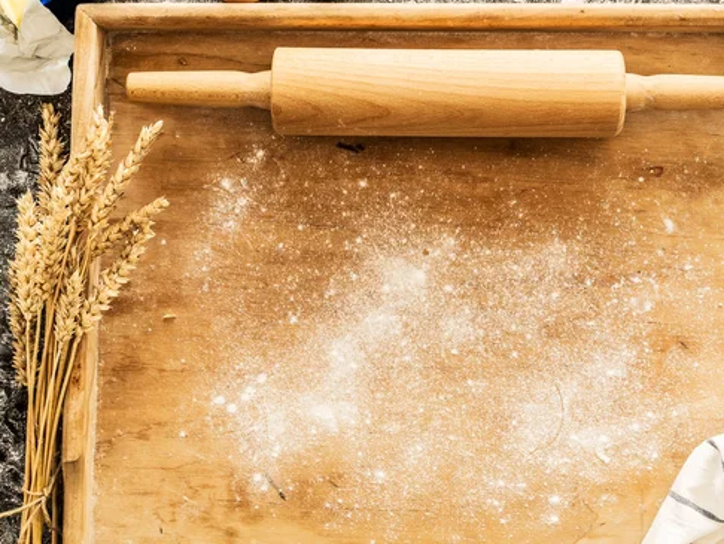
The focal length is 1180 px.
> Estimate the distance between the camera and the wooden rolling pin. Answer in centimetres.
around 74.9cm
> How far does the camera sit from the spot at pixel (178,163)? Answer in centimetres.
around 80.8cm
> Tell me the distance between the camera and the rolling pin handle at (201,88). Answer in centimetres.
around 76.1cm
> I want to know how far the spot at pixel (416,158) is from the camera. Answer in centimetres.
around 80.6cm
